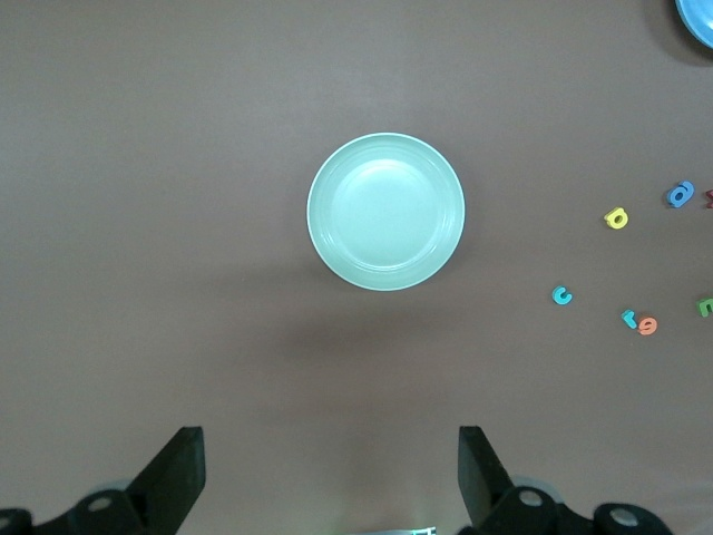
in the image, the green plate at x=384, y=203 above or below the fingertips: above
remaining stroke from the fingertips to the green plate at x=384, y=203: 40 cm
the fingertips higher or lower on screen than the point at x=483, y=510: higher
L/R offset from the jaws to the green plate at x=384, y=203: right 4 cm
